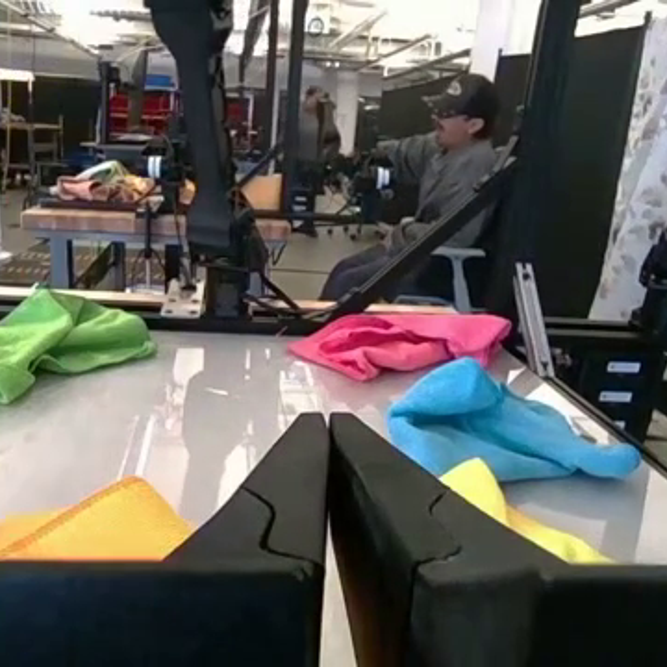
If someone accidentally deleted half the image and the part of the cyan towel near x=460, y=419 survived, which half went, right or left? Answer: left
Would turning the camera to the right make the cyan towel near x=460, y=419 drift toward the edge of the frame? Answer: no
